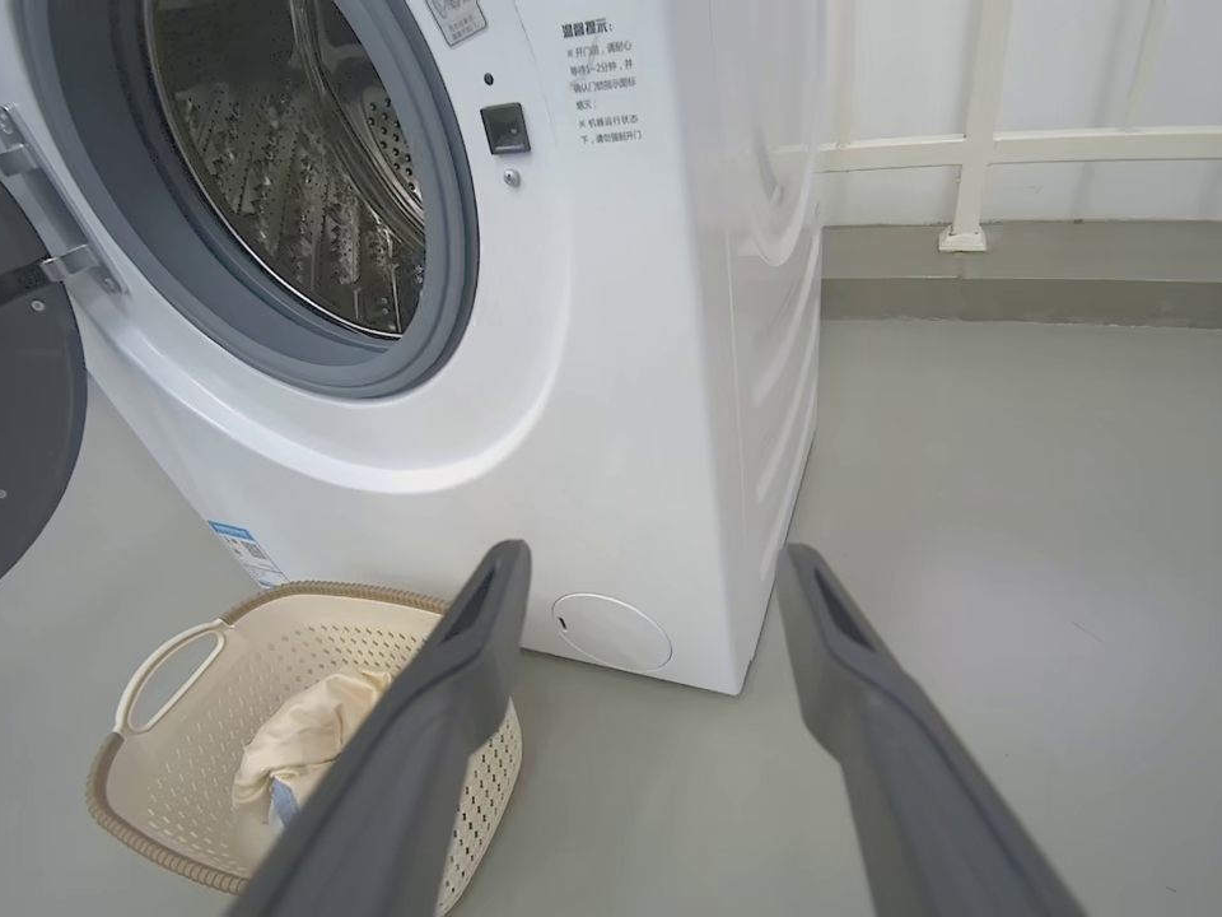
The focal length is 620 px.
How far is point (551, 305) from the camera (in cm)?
33.2
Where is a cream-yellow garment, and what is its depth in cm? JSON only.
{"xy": [294, 746], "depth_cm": 43.2}
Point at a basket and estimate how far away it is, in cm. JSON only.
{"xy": [311, 628], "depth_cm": 53.6}
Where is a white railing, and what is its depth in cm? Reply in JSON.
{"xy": [984, 148], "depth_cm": 87.3}
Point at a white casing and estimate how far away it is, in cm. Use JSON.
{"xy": [600, 437], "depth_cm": 36.8}
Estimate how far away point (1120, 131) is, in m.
0.82
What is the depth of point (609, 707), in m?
0.54
